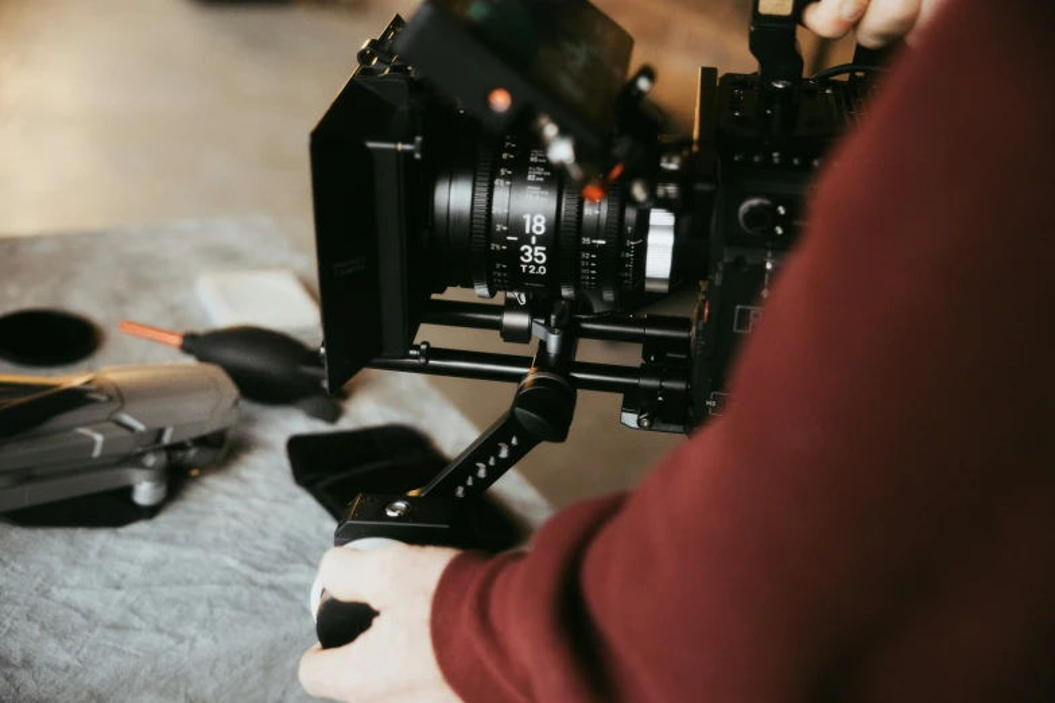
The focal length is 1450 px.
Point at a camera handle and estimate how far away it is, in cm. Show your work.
Position in the image: (460, 477)
Edge pixels: (317, 633), (576, 340)
Apparent size = sqrt((576 - 317)^2 + (633 - 340)^2) = 391 px
Real size ≈ 22.2 cm
Depth = focal length * real size / apparent size = 1450 * 22.2 / 391 = 82.3 cm
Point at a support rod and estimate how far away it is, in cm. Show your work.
Position in the image: (507, 369)
Edge pixels: (377, 358), (639, 380)
Apparent size = sqrt((639 - 377)^2 + (380 - 358)^2) = 263 px
Real size ≈ 15.7 cm
Depth = focal length * real size / apparent size = 1450 * 15.7 / 263 = 86.6 cm
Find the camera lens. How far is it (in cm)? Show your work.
Position in the image: (527, 224)
Edge pixels: (435, 183), (643, 272)
Apparent size = sqrt((643 - 435)^2 + (272 - 183)^2) = 226 px
Real size ≈ 12.5 cm
Depth = focal length * real size / apparent size = 1450 * 12.5 / 226 = 80.2 cm
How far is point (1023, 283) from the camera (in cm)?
52.1
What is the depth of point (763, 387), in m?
0.555
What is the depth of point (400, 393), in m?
1.167
